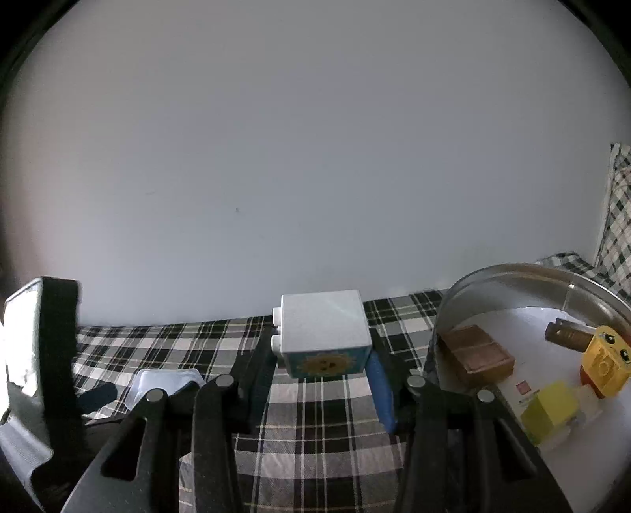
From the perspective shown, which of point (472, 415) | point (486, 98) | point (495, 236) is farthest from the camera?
point (495, 236)

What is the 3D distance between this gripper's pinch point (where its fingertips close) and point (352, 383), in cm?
9.0

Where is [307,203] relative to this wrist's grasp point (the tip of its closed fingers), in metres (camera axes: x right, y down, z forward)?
(-0.013, -0.108, 0.123)

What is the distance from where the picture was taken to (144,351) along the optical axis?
25.0cm

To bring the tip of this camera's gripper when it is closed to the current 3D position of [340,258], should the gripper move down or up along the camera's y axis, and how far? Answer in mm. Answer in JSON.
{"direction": "up", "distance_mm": 51}

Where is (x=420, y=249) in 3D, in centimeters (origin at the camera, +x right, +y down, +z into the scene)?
(12.3, -2.6, 27.4)

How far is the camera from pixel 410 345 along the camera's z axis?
225 millimetres

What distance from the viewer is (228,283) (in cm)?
29.1

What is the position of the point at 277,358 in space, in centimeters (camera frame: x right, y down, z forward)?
(-1.9, 3.9, 10.2)

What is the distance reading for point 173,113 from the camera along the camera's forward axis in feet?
0.645

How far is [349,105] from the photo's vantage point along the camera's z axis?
20.6 centimetres

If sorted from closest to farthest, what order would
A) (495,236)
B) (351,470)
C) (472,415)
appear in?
(472,415) < (351,470) < (495,236)

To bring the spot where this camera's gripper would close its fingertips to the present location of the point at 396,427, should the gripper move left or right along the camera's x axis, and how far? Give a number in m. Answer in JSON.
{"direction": "right", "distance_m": 0.023}

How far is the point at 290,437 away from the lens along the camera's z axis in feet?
0.481

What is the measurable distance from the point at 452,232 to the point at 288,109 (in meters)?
0.234

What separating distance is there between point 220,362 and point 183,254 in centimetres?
14.0

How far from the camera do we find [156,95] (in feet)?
0.595

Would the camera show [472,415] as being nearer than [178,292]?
Yes

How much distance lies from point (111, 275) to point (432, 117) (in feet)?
1.600

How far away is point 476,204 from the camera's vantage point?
247 millimetres

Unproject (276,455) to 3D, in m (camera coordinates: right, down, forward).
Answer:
(-0.030, 0.130, 0.132)

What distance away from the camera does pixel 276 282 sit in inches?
11.49

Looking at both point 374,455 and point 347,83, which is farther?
point 347,83

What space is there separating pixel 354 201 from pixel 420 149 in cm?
9.6

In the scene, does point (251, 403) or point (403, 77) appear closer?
point (251, 403)

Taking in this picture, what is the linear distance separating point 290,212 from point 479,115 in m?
0.263

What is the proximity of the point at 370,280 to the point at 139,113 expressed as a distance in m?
0.368
